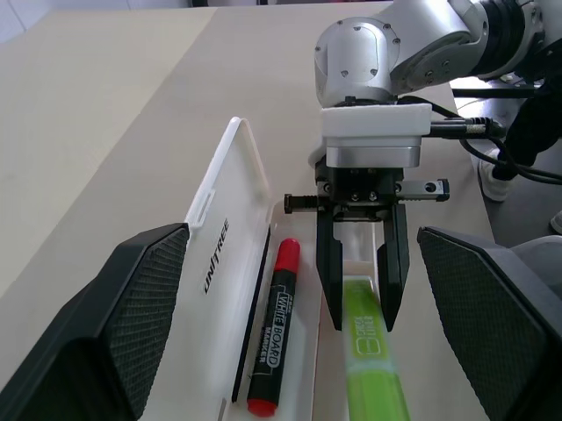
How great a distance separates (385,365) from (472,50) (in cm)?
20.3

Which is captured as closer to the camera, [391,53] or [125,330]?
[125,330]

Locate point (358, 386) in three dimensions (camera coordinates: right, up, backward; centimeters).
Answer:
(3.3, -7.4, -14.6)

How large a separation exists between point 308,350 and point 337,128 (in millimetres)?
132

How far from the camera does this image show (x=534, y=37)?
234 mm

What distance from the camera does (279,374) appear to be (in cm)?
19.1

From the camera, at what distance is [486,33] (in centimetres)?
22.1

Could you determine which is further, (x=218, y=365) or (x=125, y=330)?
(x=218, y=365)

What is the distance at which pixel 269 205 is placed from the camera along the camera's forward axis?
0.901ft

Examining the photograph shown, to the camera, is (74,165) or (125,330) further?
(74,165)

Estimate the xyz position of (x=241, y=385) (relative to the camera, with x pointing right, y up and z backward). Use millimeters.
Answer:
(-24, -104, -205)

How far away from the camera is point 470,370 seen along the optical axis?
0.07 meters

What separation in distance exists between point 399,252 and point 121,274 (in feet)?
0.52

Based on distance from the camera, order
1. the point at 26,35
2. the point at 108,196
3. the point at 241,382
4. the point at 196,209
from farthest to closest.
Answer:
the point at 26,35
the point at 108,196
the point at 241,382
the point at 196,209

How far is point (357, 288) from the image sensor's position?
0.20 meters

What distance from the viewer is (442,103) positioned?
0.38 metres

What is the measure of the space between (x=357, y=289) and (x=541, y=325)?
145mm

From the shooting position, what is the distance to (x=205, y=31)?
1.799 ft

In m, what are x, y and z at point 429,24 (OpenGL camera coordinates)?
(0.089, 0.114, -0.205)

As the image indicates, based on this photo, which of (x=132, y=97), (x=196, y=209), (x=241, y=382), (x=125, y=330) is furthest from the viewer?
(x=132, y=97)

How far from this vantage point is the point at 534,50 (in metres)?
0.24

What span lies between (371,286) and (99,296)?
0.17 metres

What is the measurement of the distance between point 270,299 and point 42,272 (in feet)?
0.61
